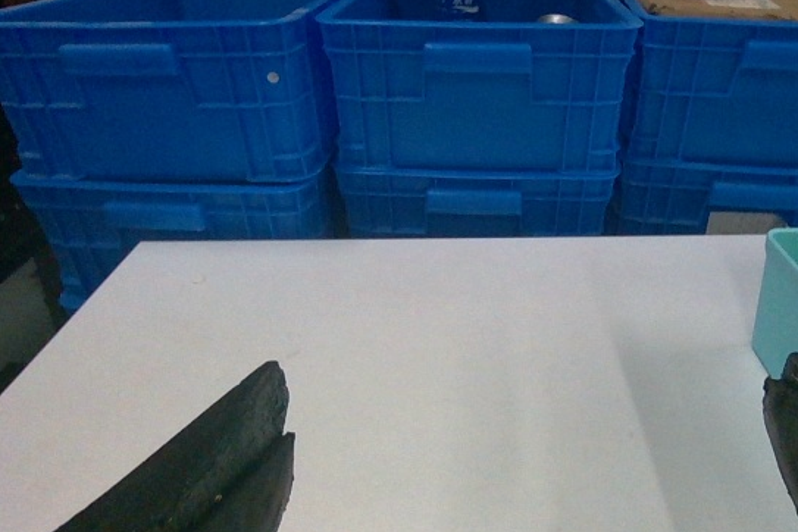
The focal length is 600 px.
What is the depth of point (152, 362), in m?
0.456
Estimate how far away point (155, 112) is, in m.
0.559
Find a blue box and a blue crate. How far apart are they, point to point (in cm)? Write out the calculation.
Blue box: pixel (388, 202), depth ~ 65.3 cm
Blue crate: pixel (509, 91), depth ~ 58.7 cm
Gap across the image ~ 16.6 cm
Depth gap = 65.3 - 58.7 = 6.6 cm
Total distance = sqrt(gap across the image**2 + depth gap**2) = sqrt(16.6**2 + 6.6**2) = 17.9 cm
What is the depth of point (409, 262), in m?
0.575
